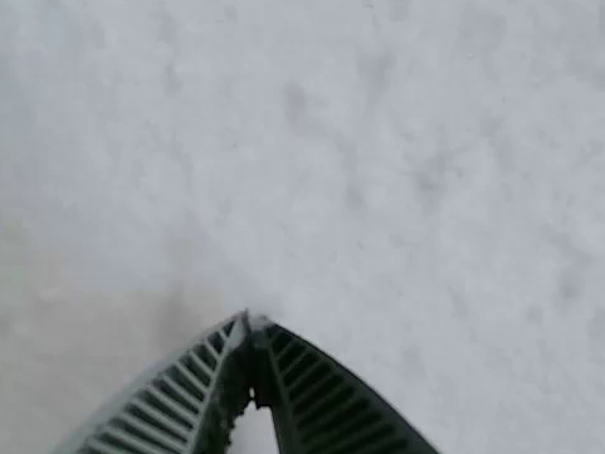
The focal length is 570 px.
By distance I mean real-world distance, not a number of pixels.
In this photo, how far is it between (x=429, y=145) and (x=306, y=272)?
41mm

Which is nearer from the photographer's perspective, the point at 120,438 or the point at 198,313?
the point at 120,438

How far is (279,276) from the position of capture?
13.4 centimetres

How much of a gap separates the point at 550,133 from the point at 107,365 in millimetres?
116

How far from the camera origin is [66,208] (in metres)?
0.135

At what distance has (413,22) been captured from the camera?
0.451 ft

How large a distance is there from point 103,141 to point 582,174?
112mm

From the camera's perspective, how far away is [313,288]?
13.4 cm

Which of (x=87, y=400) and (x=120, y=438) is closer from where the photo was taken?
(x=120, y=438)

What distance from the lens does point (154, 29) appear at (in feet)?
0.454

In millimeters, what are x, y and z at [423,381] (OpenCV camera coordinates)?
(27, 35, 132)

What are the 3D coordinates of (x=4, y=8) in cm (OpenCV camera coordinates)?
(-7.5, -5.5, 14.0)

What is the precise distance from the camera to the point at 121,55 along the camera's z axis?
0.453 ft

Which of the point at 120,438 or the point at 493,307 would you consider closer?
the point at 120,438

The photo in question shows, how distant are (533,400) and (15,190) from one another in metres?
0.130

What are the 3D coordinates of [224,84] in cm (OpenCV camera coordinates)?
(-1.9, -3.4, 13.7)

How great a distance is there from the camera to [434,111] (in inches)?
5.33

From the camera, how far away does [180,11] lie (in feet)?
0.455

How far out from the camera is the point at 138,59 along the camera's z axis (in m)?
0.138

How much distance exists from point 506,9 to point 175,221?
0.092 m

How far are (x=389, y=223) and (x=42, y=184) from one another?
8.4 centimetres
